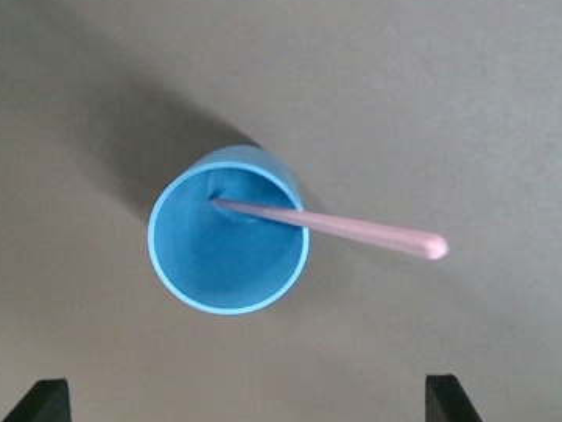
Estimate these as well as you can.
how far away is the point at (299,324) from the camera in this shot
[cm] Round it. Don't use digits.
forty-two centimetres
The point at (92,251): less than 20 centimetres from camera? Return a boolean.
false
Judge whether the point at (217,147) lies more than 30 centimetres away from the camera. Return a boolean.
true
Say the depth of the point at (534,365). [cm] Round it. Don't use digits.
forty-two centimetres
What's the z-distance of the point at (422,147) from the camera (cm)? Round it. Don't use digits.
thirty-eight centimetres
What's the range from the camera to the point at (551,27) (cm)? Round it. Don't use digits.
thirty-five centimetres
Tell me the distance from the viewpoint to the point at (218,56). [cm] Round it. Don't use digits.
thirty-seven centimetres
how far between the point at (217,147) and the point at (218,56)
[cm] Round it. Don't use digits.
six centimetres
